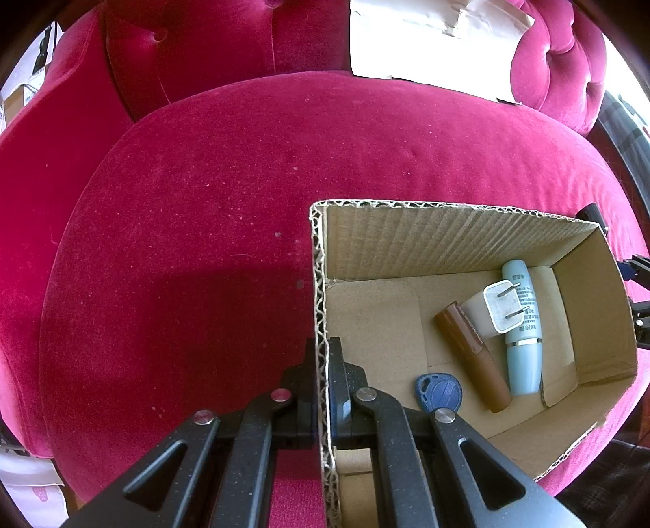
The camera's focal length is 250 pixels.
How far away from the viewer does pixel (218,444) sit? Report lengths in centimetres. approximately 6.1 centimetres
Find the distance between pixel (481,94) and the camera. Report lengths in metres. approximately 0.244 metres
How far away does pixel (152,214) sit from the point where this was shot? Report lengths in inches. approximately 6.7 inches
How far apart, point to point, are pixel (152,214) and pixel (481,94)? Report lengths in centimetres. approximately 45.9 centimetres
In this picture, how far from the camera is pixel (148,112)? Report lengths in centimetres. approximately 28.0 centimetres
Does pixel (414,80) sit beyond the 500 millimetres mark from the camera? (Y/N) N
